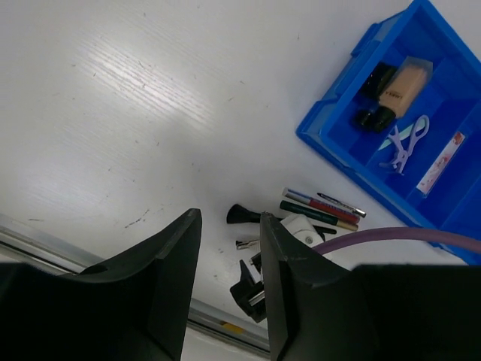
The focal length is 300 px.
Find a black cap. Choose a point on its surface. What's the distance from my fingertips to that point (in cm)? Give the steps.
Where the fingertips would meet: at (228, 216), depth ≈ 14.9 cm
Black cap: at (385, 116), depth ≈ 36.3 cm
Ahead = object depth - fingertip depth = 36.3 - 14.9 = 21.4 cm
Right of the fingertips ≈ 18.5 cm
Down from the fingertips ≈ -10.0 cm
Distance = √(ahead² + right² + down²) = √(21.4² + 18.5² + (-10.0)²) = 30.0 cm
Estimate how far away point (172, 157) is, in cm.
38.6
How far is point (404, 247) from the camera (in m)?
0.497
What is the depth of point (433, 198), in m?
0.460
